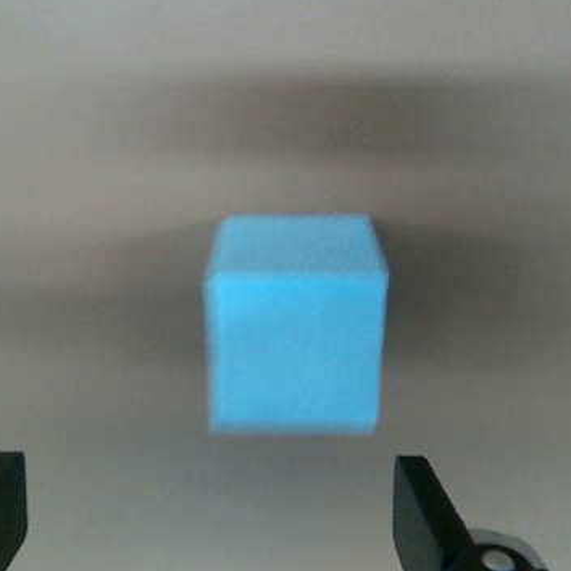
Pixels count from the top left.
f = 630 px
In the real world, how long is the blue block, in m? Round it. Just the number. 0.08
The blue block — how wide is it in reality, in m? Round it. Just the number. 0.06
